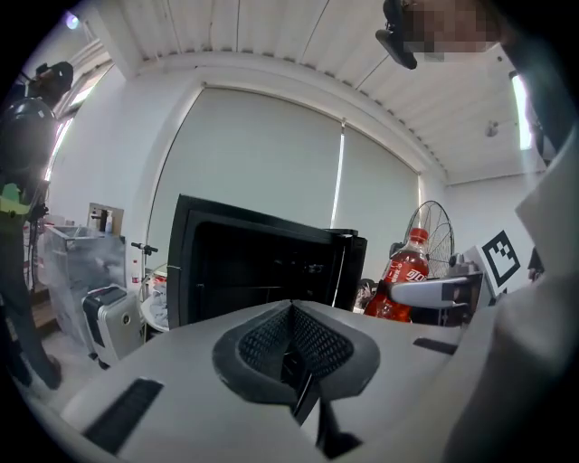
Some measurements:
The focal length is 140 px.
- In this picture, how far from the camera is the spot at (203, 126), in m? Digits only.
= 1.022
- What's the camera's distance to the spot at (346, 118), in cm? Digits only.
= 133.5
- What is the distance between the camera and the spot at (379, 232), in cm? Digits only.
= 153.3
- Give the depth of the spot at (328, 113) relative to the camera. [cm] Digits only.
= 131.0
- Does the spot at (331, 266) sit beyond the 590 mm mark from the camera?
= Nope
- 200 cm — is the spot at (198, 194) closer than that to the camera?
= Yep
